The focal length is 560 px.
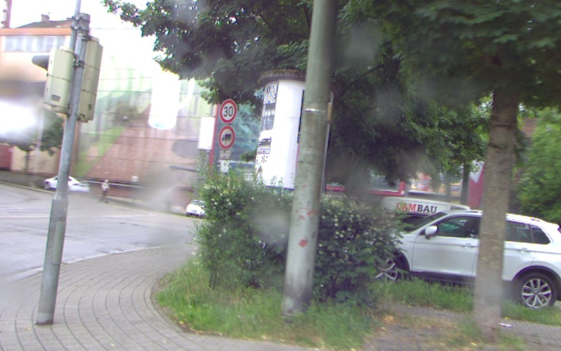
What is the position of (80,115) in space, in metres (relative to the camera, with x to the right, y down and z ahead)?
(-2.12, -0.60, 6.08)

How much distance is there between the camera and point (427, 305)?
337 inches

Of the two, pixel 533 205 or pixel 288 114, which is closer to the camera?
pixel 288 114

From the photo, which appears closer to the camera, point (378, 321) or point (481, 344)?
point (481, 344)

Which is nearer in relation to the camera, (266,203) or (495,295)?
(495,295)

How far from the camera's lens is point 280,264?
7132mm

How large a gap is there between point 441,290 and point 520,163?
346 cm

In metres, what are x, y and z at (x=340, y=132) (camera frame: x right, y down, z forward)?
(1.14, -0.77, 10.56)

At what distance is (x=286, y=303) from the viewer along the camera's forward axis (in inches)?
237

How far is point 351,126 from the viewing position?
1068 centimetres

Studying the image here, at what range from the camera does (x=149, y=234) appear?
19.8m

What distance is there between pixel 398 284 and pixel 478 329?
3710 mm

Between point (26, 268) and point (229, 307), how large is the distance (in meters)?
4.97

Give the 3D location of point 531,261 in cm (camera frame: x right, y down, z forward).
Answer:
(443, 146, 955)

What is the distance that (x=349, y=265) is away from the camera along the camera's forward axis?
7018 millimetres

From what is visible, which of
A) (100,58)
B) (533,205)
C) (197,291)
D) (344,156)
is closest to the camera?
(100,58)

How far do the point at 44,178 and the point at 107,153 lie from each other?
24.0 ft

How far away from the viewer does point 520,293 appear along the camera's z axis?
9544mm

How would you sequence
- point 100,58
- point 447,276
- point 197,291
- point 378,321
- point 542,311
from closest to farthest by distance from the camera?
point 100,58, point 378,321, point 197,291, point 542,311, point 447,276

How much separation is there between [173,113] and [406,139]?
1947 inches

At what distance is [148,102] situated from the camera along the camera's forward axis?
59527 millimetres

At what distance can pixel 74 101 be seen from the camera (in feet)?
19.4

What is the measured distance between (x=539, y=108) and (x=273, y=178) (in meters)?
4.27
